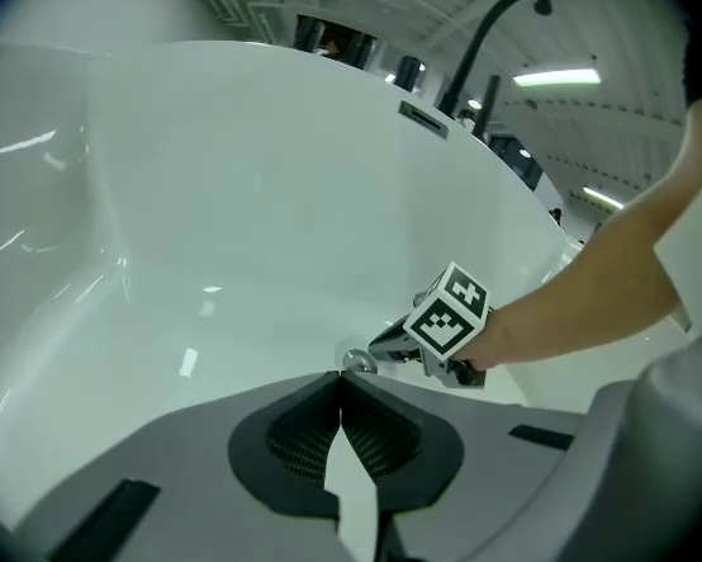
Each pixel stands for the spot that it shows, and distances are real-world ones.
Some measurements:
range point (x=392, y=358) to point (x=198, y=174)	17.8 in
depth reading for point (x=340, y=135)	10.9 in
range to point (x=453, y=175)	14.0 in
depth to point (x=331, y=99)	9.6 in
